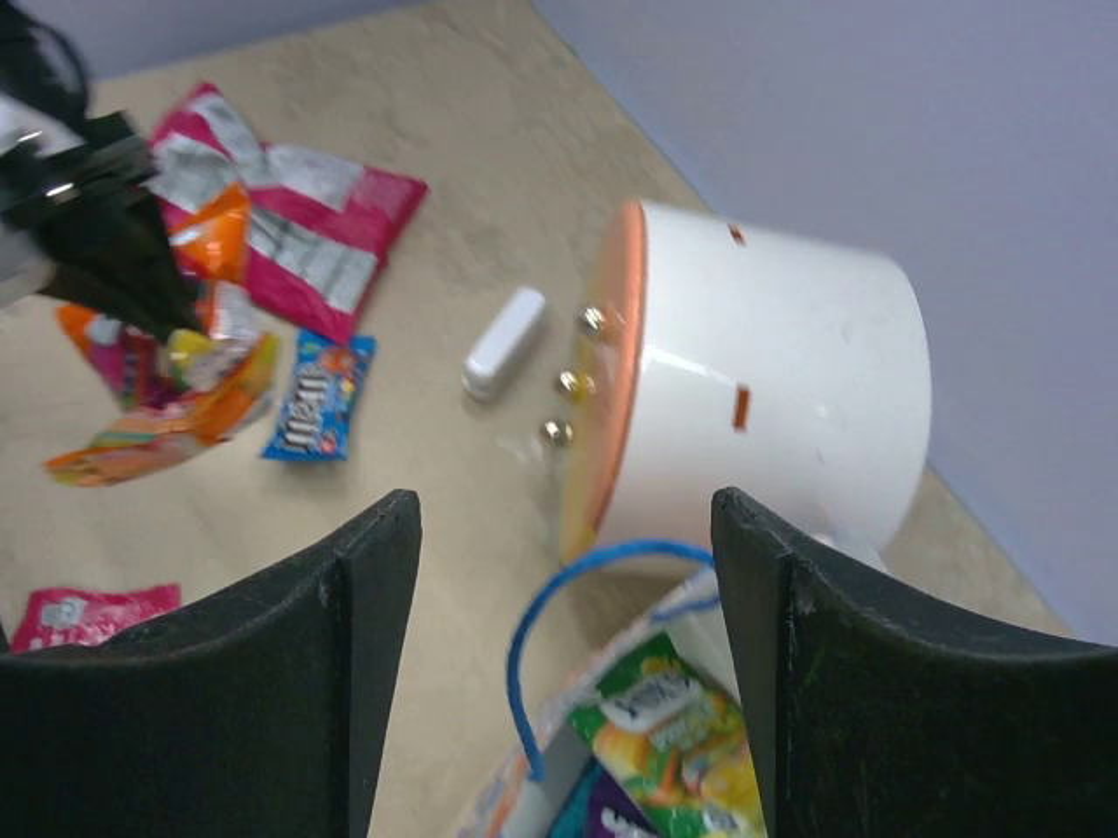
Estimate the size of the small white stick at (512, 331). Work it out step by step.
Physical size ≈ 10.8 cm
Edge pixels: (471, 394), (538, 292)
Size in the image = √((538 − 471)² + (394 − 292)²) = 122 px
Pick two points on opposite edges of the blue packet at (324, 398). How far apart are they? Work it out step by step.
Physical size ≈ 5.5 cm
Edge pixels: (289, 389), (356, 408)
Size in the image = √((356 − 289)² + (408 − 389)²) = 70 px
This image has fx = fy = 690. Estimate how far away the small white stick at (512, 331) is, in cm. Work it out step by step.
Distance = focal length × physical size ÷ size in the image = 690 × 10.8 ÷ 122 = 61.1 cm
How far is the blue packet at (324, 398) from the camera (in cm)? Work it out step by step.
Distance = focal length × physical size ÷ size in the image = 690 × 5.5 ÷ 70 = 54.2 cm
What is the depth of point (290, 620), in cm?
8.1
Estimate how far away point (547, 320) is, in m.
0.642
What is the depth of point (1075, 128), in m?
0.449
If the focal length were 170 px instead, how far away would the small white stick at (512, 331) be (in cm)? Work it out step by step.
Distance = focal length × physical size ÷ size in the image = 170 × 10.8 ÷ 122 = 15.0 cm
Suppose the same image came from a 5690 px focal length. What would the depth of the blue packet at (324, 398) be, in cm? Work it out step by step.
Distance = focal length × physical size ÷ size in the image = 5690 × 5.5 ÷ 70 = 447.1 cm
